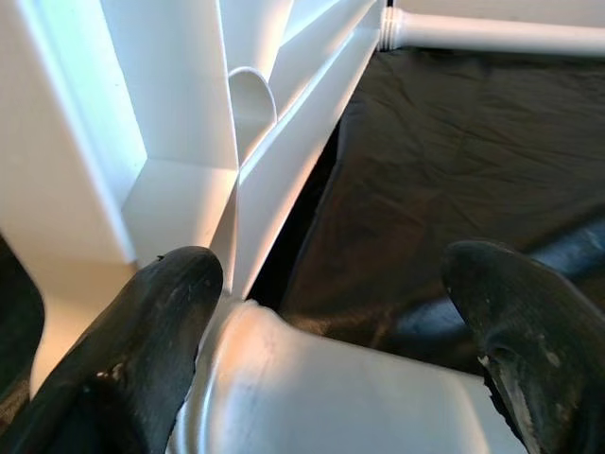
distance from camera to point x=118, y=249?
A. 9 cm B. 6 cm C. 3 cm
A
distance from camera to point x=524, y=120?
A. 20 cm B. 13 cm C. 30 cm D. 45 cm
C
distance from camera to point x=310, y=166?
A. 11 cm B. 6 cm C. 22 cm D. 3 cm
C
distance from camera to point x=379, y=409?
A. 5 cm B. 10 cm
B
